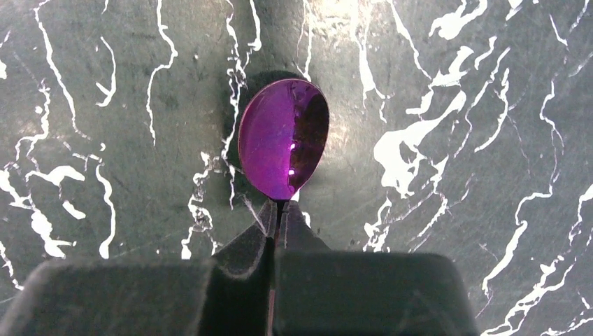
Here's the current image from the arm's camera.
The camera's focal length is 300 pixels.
How far would I have to move to get from pixel (142, 178) to pixel (96, 111) in a straight line? Give it in cm. Digits only.

3.5

How far away from the viewer does pixel (96, 111) sit? Give it in cm. Digits only.

12.7

camera to pixel (345, 83) distance pls
Give it in cm. Digits only.

13.1

the depth at pixel (567, 241)? Give it in cm. Digits only.

19.2

